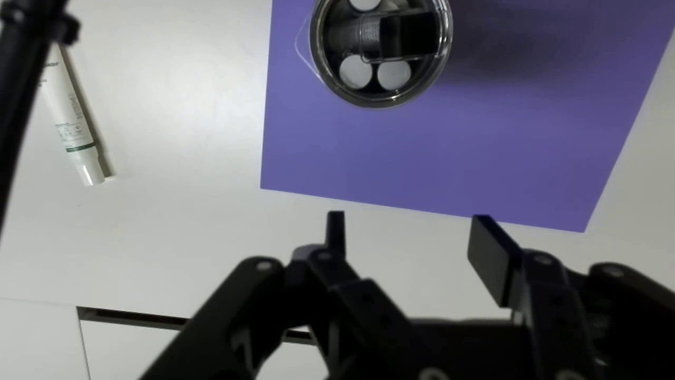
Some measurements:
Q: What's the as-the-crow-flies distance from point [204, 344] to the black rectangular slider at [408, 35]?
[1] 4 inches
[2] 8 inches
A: 2
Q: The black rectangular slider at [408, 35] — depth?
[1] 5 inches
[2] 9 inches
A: 2
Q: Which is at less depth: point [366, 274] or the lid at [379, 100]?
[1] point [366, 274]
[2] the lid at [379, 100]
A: 2
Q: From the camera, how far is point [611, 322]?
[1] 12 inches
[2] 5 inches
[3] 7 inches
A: 2
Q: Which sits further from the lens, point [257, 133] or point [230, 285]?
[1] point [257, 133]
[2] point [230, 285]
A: 1
